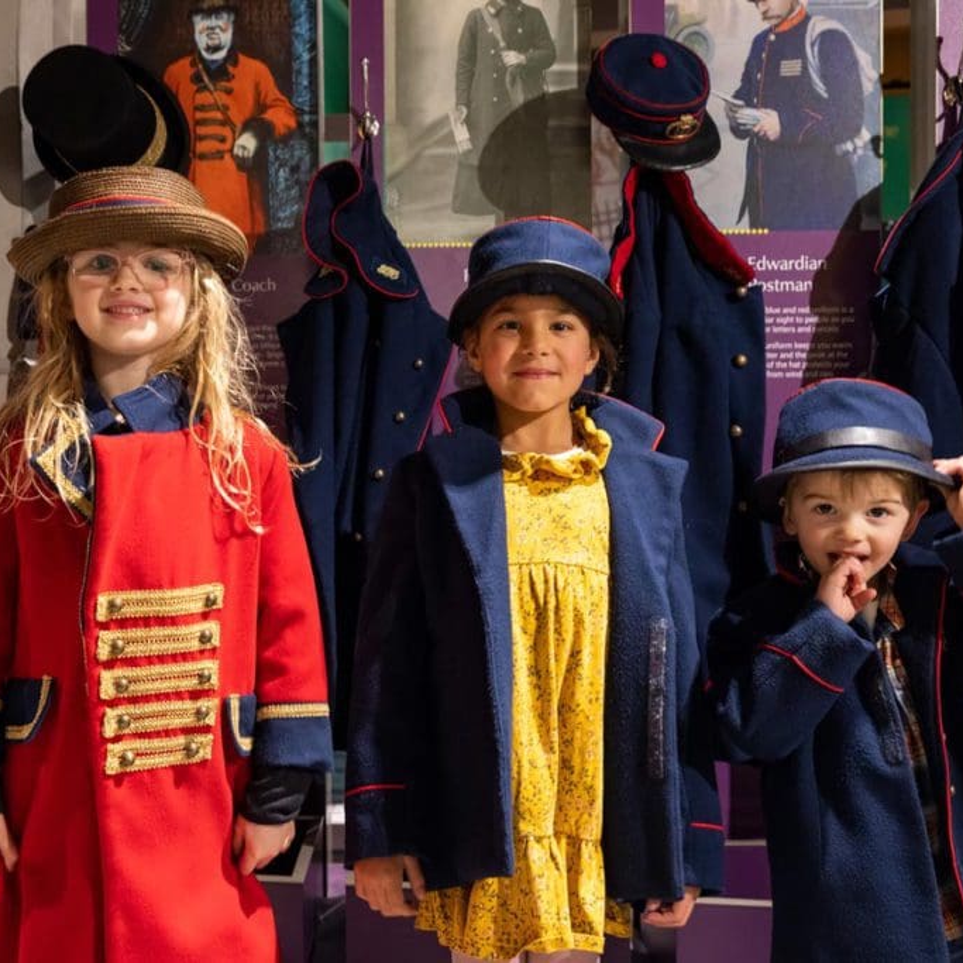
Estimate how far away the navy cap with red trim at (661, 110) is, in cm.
244.1
